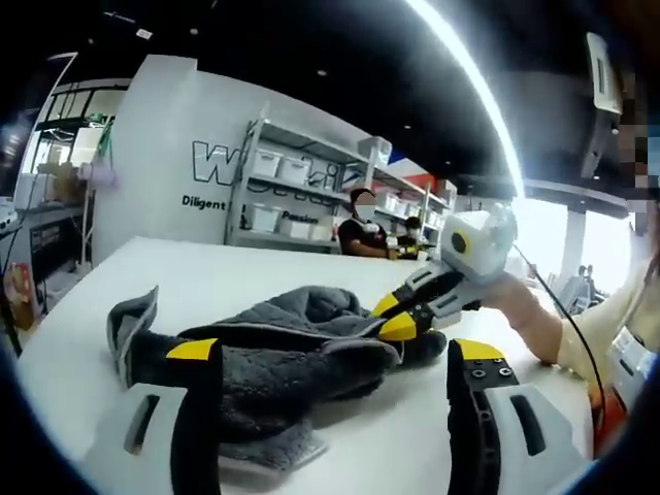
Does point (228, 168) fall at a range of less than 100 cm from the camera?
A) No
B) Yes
A
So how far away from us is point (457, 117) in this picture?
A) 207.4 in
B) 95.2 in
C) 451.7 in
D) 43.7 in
B
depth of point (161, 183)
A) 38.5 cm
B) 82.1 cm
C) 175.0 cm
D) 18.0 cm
C
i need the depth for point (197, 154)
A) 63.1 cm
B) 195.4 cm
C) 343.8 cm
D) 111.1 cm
B
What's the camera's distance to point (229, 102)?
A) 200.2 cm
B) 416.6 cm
A
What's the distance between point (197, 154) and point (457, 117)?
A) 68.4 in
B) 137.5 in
B
